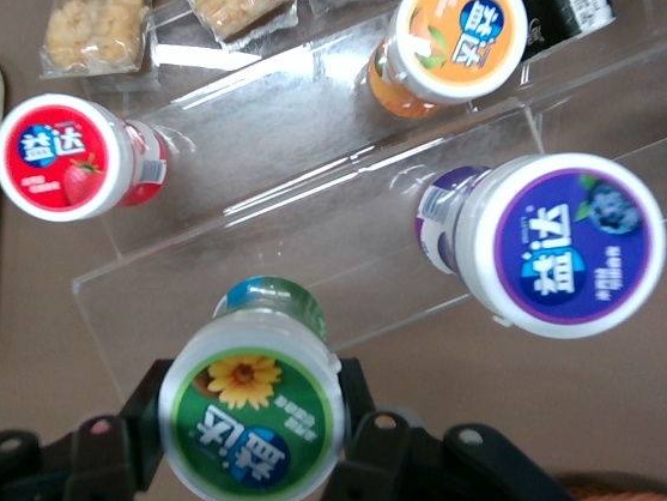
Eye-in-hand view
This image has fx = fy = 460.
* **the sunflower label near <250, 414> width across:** 0.04 meters
